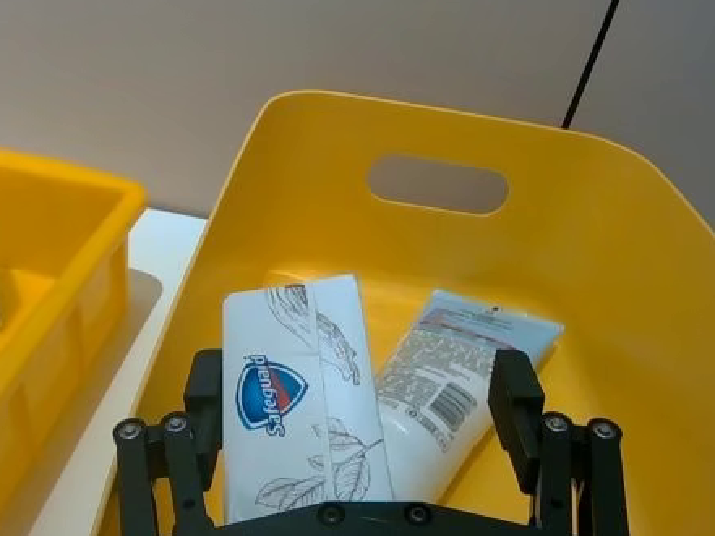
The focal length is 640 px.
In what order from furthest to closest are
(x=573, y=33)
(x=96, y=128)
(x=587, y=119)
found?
(x=96, y=128) > (x=587, y=119) > (x=573, y=33)

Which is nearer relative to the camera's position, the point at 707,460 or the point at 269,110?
the point at 707,460

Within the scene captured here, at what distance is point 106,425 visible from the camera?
28.7 centimetres

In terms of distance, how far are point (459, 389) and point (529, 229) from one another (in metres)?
0.116

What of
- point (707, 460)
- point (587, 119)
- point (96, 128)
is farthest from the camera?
point (96, 128)

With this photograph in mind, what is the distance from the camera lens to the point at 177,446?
143 mm

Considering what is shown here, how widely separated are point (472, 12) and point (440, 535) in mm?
286

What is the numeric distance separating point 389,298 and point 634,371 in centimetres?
13.8

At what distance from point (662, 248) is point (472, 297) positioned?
0.373 ft

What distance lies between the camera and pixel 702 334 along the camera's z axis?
0.898 ft

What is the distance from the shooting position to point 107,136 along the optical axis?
398mm

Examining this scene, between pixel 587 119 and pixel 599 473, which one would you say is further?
pixel 587 119

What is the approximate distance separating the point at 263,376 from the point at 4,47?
32.5 cm

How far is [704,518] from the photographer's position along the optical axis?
25.7 centimetres

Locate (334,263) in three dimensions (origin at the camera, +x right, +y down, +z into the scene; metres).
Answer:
(-0.014, -0.003, 0.384)

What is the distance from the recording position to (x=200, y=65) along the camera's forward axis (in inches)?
14.31

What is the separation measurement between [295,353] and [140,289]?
0.226m

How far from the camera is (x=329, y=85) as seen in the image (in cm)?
36.5

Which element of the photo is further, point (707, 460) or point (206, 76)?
point (206, 76)

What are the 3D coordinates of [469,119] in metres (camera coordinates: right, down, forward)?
(0.057, -0.077, 0.329)

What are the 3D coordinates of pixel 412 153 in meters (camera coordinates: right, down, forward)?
(0.029, -0.062, 0.341)

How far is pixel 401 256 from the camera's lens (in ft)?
1.256

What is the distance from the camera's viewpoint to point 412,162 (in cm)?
39.1
